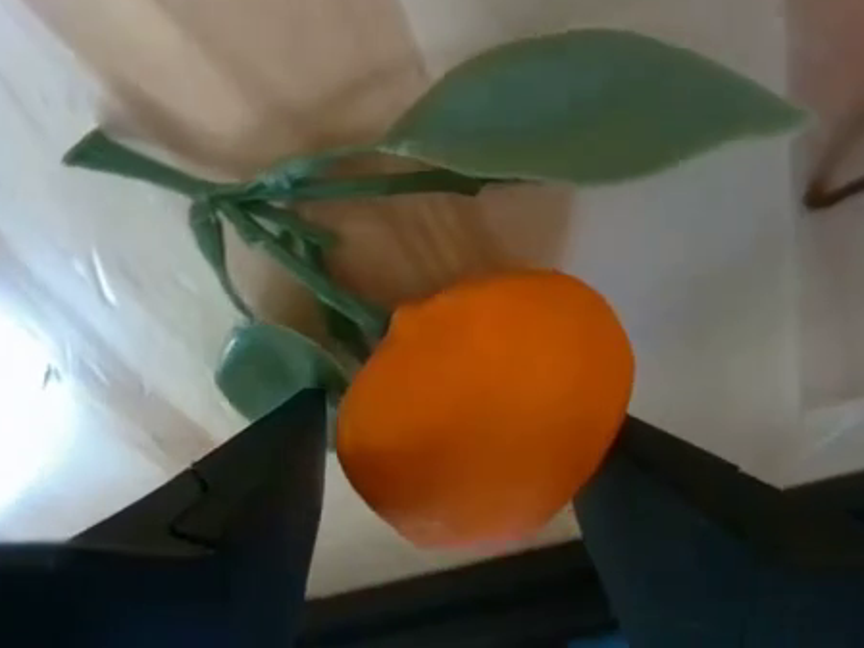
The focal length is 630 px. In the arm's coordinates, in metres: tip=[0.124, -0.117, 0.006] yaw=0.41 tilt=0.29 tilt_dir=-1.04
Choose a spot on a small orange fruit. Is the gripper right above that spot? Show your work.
Small orange fruit: at (483, 406)
Spot straight below the gripper: (445, 416)
Offset right in the picture ≈ 0.001 m
Offset up in the picture ≈ 0.022 m
Picture right, in the arm's axes = (cos(yaw), sin(yaw)) = (cos(0.41), sin(0.41)) = (0.917, 0.399)
Picture up, in the arm's axes = (-sin(yaw), cos(yaw)) = (-0.399, 0.917)
Move = offset right · picture right + offset up · picture up = 0.001 · (0.917, 0.399) + 0.022 · (-0.399, 0.917) = (-0.008, 0.021) m
New position = tip + move = (0.124, -0.117) + (-0.008, 0.021) = (0.116, -0.096) m
Distance to move = √((-0.008)² + 0.021²) = 0.022 m
Lined up (within 0.02 m)? 0.022 ≥ 0.02, so no
